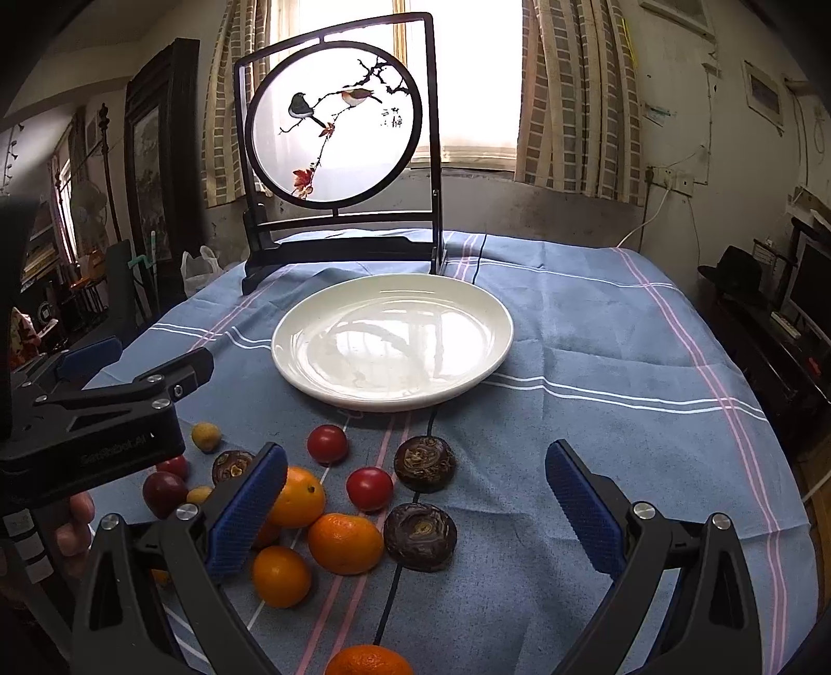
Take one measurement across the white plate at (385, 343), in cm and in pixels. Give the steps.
Physical size ≈ 24.2 cm
Opposite edges: (272, 357), (513, 327)
Size in pixels = √((513 - 272)² + (357 - 327)²) = 243 px
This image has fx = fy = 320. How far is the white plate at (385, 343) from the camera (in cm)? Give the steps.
Distance from the camera = focal length × physical size / size in pixels = 320 × 24.2 / 243 = 31.9 cm
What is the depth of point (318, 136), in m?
0.406
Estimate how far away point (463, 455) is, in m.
0.224
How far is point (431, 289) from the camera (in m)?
0.422
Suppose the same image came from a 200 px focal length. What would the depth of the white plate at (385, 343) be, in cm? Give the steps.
Distance from the camera = focal length × physical size / size in pixels = 200 × 24.2 / 243 = 19.9 cm
